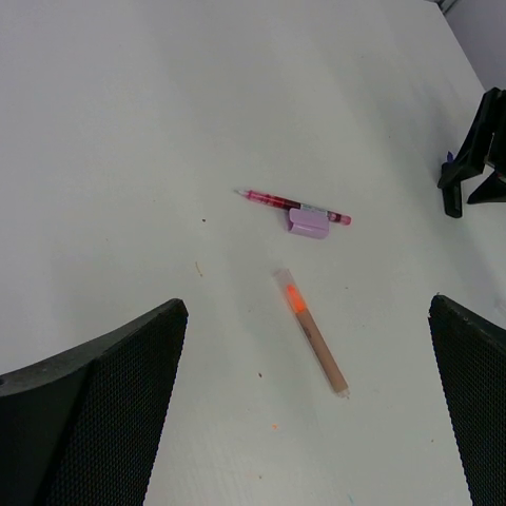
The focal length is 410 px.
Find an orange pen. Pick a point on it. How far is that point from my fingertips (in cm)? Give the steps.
Where the fingertips would meet: pixel (305, 306), depth ≈ 14.9 cm
Orange pen: pixel (293, 295), depth ≈ 36.2 cm
Ahead = object depth - fingertip depth = 36.2 - 14.9 = 21.3 cm
Right of the fingertips ≈ -1.3 cm
Down from the fingertips ≈ 1.7 cm
Total distance = √(ahead² + right² + down²) = √(21.3² + (-1.3)² + 1.7²) = 21.4 cm
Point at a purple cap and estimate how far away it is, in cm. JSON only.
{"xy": [309, 224], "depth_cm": 38.8}
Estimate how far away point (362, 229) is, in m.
0.439
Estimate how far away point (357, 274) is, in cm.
41.2
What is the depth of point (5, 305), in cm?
26.2
